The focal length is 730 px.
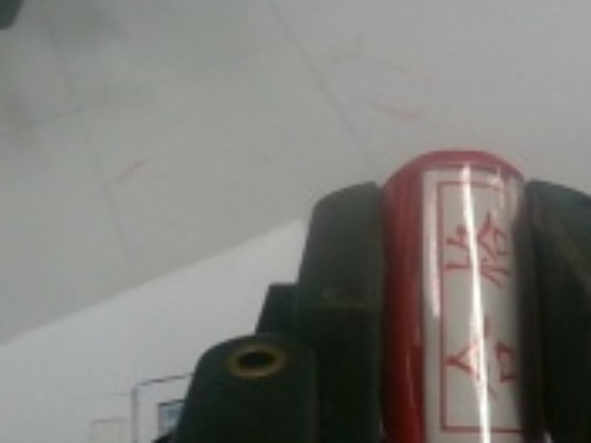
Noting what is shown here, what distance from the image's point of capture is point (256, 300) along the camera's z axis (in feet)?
0.78

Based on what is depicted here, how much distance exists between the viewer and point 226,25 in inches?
12.57

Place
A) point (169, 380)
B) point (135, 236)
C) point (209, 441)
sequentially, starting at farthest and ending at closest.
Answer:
point (135, 236) → point (169, 380) → point (209, 441)

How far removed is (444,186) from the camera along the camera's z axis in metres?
0.09

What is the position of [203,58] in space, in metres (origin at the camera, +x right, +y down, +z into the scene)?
(-0.037, -0.068, 0.309)

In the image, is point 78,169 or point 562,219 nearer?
point 562,219

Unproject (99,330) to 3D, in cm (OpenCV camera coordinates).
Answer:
(-6.0, 3.4, 23.7)

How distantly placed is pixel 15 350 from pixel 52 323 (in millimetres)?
13

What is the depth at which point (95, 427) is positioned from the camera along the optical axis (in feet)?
0.72

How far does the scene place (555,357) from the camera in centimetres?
8.0

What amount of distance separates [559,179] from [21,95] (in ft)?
0.70

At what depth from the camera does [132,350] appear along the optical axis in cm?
23.2

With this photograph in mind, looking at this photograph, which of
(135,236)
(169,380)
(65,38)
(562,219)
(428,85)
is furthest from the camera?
(65,38)

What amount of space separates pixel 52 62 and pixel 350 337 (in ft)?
0.90

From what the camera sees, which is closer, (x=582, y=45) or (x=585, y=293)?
(x=585, y=293)

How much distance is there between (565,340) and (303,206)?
0.19 meters

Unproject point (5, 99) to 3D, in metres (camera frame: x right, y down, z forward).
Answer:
(-0.114, -0.049, 0.306)

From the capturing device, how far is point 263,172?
271 mm

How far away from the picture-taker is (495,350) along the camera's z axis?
83 millimetres

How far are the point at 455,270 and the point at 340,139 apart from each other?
0.635ft

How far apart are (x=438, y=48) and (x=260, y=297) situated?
13.5cm

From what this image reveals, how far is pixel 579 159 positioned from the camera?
0.26m

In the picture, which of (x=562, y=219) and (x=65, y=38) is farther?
(x=65, y=38)
